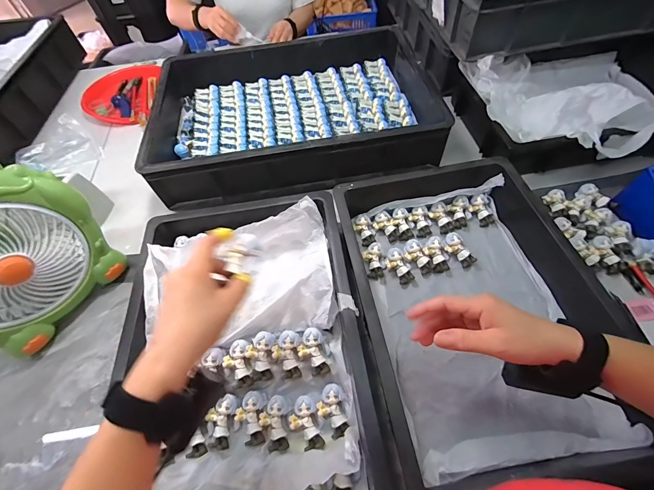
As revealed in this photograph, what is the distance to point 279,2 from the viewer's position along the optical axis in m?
1.053

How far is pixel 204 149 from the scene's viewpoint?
0.663 m

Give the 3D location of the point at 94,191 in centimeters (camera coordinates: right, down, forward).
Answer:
(-48.5, -11.2, 63.7)

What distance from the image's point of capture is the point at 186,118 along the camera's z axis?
72.7 centimetres

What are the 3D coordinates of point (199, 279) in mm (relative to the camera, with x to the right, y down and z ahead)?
(-113, 31, 269)

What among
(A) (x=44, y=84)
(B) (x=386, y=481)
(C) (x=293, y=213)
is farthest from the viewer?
(A) (x=44, y=84)

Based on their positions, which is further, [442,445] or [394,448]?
[442,445]

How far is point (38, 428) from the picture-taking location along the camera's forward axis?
0.442 metres

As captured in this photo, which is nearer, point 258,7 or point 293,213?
point 293,213

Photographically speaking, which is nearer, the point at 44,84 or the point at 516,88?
the point at 516,88

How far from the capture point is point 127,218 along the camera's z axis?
2.190ft

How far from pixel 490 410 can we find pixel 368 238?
1.003 feet

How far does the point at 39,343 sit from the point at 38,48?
2.814 feet

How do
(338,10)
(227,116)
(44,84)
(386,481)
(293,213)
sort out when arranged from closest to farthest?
(386,481) → (293,213) → (227,116) → (44,84) → (338,10)

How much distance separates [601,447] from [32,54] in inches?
55.58

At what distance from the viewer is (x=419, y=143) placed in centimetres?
59.0

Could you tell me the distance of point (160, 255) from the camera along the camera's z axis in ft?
1.471

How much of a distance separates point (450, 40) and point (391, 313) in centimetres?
60.1

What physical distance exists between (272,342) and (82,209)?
36.1 centimetres

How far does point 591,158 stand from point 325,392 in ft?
2.017

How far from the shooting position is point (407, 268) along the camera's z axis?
50.6 cm

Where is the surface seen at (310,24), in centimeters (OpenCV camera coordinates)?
(-6.1, -80.6, 111.4)

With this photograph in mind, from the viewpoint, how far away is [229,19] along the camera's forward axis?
0.884 meters
